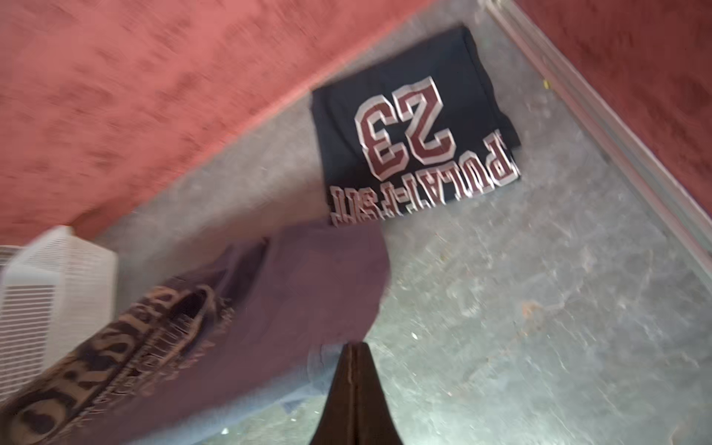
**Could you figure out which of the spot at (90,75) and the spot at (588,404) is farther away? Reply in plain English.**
Farther: the spot at (90,75)

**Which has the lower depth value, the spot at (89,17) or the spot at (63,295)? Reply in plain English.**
Should be the spot at (89,17).

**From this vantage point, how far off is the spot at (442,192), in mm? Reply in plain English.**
318 mm.

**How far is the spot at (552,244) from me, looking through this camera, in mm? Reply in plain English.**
Close to 283 mm.

